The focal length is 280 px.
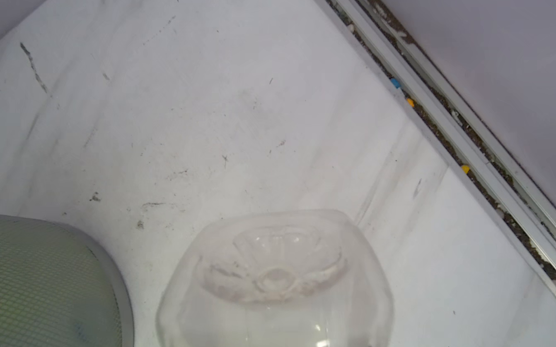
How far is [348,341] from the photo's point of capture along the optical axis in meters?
0.233

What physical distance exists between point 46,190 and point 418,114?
380mm

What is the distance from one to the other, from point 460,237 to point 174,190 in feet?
0.838

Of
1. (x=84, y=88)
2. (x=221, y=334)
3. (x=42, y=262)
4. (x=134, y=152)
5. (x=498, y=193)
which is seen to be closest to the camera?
(x=221, y=334)

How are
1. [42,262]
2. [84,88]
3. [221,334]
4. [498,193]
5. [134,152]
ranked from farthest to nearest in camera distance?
[84,88] → [134,152] → [498,193] → [42,262] → [221,334]

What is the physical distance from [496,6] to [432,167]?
11.8cm

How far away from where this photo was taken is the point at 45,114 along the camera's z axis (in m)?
0.307

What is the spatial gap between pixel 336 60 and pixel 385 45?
2.31 inches

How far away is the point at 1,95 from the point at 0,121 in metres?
0.029

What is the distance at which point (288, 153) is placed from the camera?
0.259 meters

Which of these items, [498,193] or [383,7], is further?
[383,7]

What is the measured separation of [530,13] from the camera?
0.198 meters

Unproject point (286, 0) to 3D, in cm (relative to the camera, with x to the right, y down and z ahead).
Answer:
(0.8, -15.8, 28.8)

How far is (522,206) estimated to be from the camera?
0.261 m

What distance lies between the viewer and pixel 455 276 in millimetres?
219

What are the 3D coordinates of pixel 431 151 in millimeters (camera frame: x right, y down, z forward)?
(132, -17, 241)

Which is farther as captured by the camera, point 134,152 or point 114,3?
point 114,3

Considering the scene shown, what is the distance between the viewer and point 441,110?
290 mm

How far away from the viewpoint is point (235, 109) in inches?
10.81

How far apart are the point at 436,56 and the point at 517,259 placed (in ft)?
0.644

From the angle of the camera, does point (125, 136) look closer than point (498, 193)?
No

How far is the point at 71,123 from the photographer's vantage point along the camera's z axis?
0.984 feet

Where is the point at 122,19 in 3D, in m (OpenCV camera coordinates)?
(-0.168, -0.153, 0.315)
